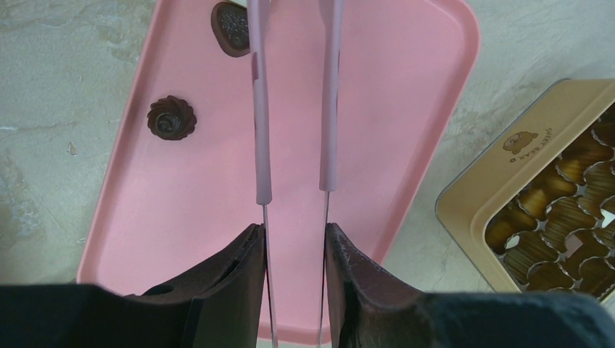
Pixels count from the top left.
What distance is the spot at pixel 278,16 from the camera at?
20.8 cm
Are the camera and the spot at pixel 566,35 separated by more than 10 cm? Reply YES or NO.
YES
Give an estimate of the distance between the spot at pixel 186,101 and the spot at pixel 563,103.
30.3 cm
